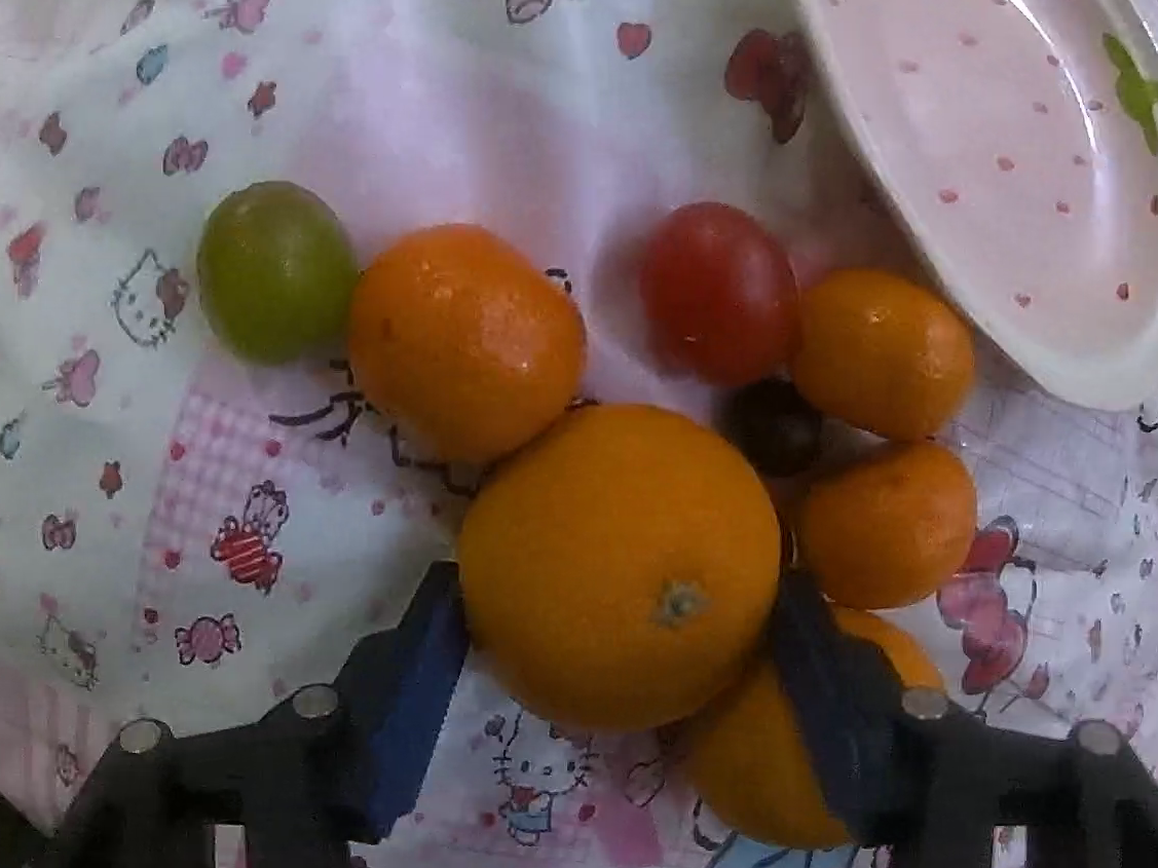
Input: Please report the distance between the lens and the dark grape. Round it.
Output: Roughly 6 in.
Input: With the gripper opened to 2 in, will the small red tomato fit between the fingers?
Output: Yes.
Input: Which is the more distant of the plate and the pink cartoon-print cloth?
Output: That would be the plate.
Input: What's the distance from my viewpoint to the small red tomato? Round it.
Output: 5 in from the camera.
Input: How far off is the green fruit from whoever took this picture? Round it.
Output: Around 4 in.
